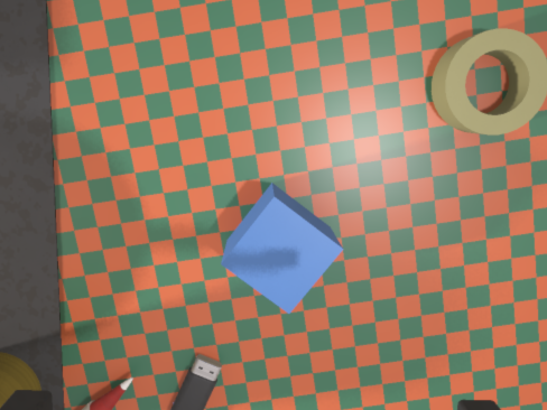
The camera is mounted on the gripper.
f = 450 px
Image up/down needed from the gripper axis for point (362, 78) = up
the cube @ (280, 249) offset from gripper (L/R) = 0.011m right
L/R of the roll of tape @ (519, 92) w.r.t. gripper = right
Wrist-cam up/down from the gripper's centerline toward the roll of tape @ (519, 92) = up
required lateral move for the plug @ (194, 394) = left
jaw tip to point (224, 379) distance = 0.184m
